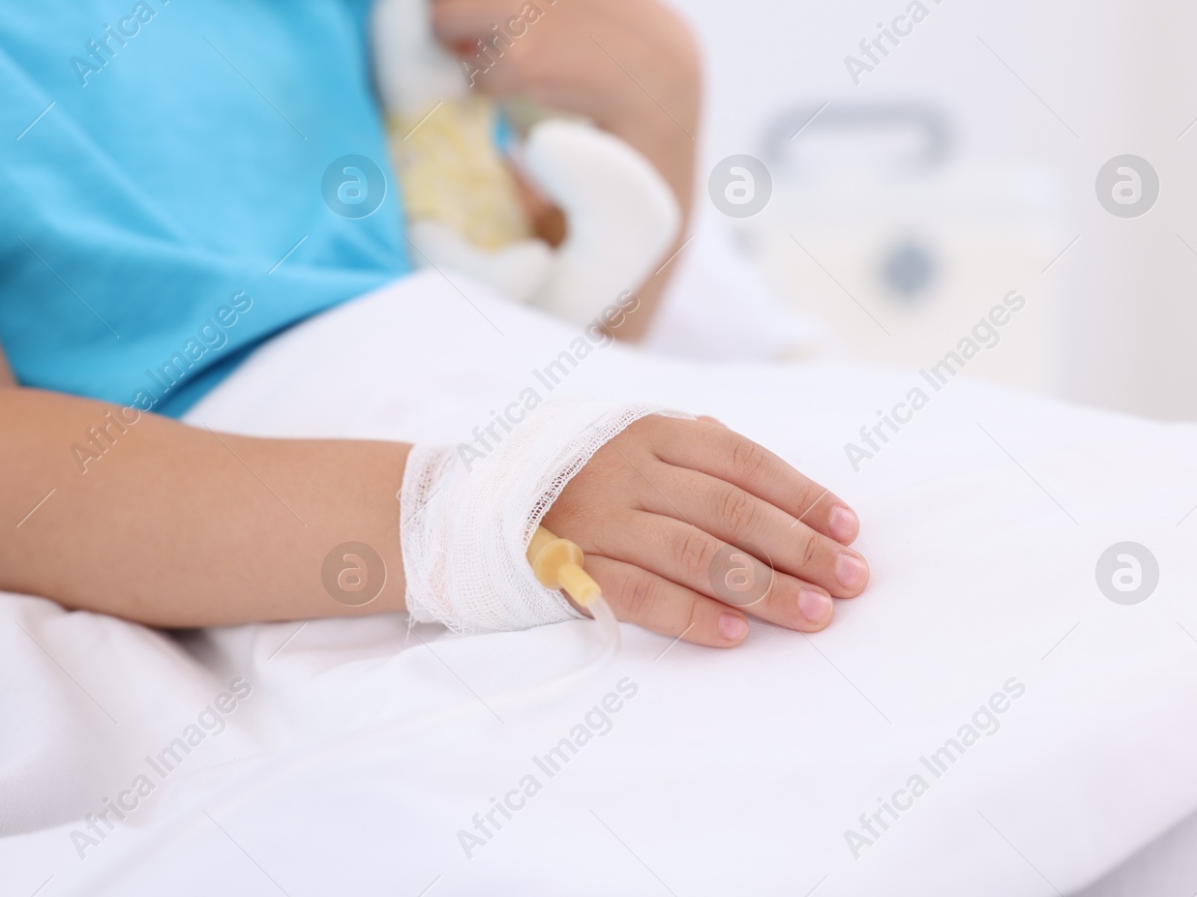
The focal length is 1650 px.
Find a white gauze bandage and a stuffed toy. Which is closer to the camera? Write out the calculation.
White gauze bandage: pixel (497, 515), depth ≈ 42.0 cm
Stuffed toy: pixel (441, 112), depth ≈ 72.1 cm
Depths: 42.0 < 72.1
Answer: white gauze bandage
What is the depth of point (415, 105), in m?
0.716
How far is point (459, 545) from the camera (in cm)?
42.6
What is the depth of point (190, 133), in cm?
61.6
